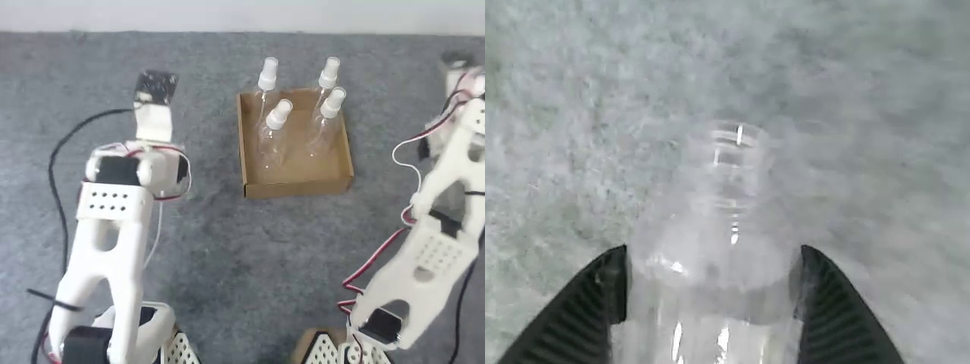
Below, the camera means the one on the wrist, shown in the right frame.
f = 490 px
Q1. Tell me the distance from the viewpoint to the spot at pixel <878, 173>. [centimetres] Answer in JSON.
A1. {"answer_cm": 16}

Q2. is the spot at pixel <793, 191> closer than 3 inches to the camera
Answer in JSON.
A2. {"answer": false}

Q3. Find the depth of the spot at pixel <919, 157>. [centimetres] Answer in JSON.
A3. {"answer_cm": 16}

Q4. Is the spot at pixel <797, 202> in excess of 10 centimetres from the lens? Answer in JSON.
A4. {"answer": true}

